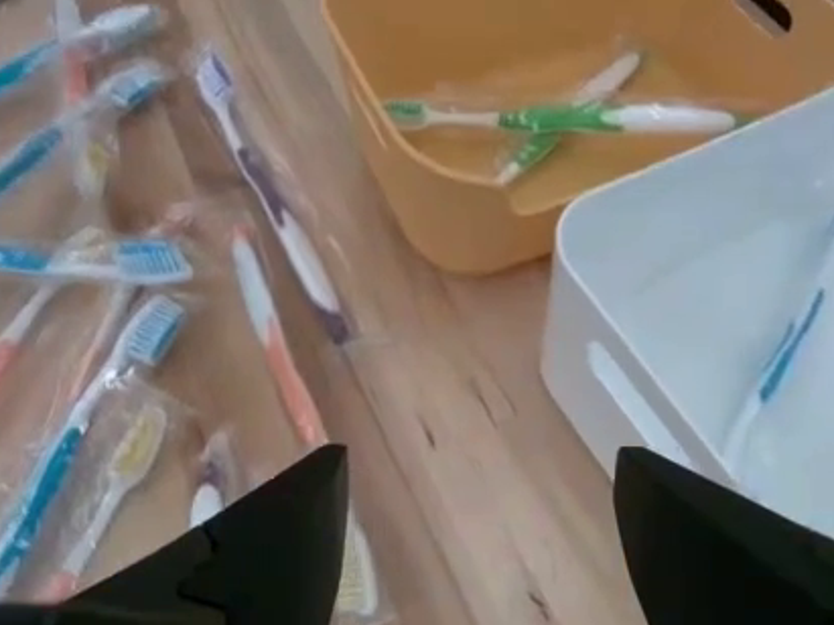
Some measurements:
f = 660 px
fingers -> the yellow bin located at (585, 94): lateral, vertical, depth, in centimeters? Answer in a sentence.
Reaching the yellow bin located at (585, 94) means the fingers travel 7.5 centimeters to the right, 6.5 centimeters up and 27.5 centimeters forward.
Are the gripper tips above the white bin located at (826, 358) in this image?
No.
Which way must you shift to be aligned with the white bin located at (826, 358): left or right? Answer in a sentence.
To bring the tool in line with the white bin located at (826, 358), nudge it right.
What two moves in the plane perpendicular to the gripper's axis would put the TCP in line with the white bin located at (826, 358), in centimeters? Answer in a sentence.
To center the white bin located at (826, 358) on the tool axis, the gripper moves 16.2 centimeters to the right and 4.1 centimeters down.
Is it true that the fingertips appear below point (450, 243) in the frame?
Yes.
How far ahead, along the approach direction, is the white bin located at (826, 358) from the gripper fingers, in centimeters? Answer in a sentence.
The white bin located at (826, 358) lies ahead of the gripper tips, along the gripper axis, by 16.6 centimeters.
